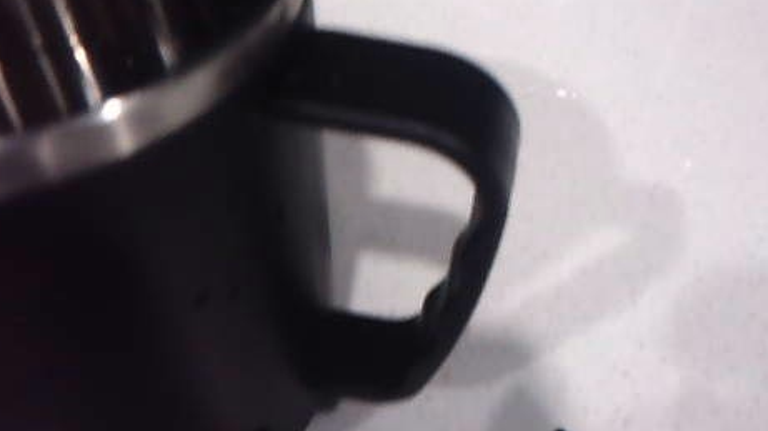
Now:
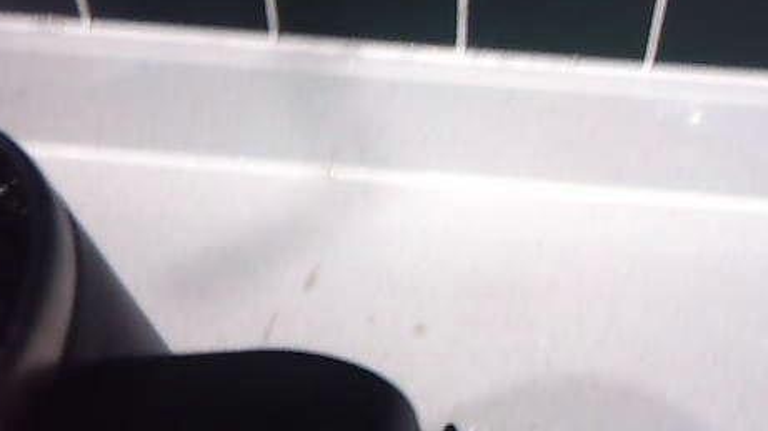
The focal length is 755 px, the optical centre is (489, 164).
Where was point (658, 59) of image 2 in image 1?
out of view
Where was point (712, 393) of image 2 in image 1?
[516, 47]
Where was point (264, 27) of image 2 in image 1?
out of view
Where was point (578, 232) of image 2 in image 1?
out of view
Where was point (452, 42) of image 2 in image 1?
out of view
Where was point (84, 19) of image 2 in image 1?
out of view
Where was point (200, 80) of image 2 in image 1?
out of view
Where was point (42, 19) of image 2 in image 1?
out of view
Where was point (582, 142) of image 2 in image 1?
out of view
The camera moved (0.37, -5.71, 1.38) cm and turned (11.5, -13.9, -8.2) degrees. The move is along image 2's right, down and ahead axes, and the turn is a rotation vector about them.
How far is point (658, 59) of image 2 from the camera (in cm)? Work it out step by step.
In image 1: out of view, so can't triangulate
Depth ~ 31.0 cm
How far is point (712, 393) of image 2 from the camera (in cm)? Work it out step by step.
In image 1: (516, 47)
Lens distortion: small
Without the rotation = (516, 47) rotated by (-11.5, 13.9, 8.2) degrees = (710, 217)
Parallax in y = 217 - 393 = -176 px
Pixels from centre = 217 - 164 = 53 px
Depth = (focal length * move down - pixels from centre * move ahead) / parallax = (755 * (-5.71) - 53 * 1.38) / (-176) = (-4311.05 - 73.14) / (-176) = -4384.19 / (-176) = 24.9 cm
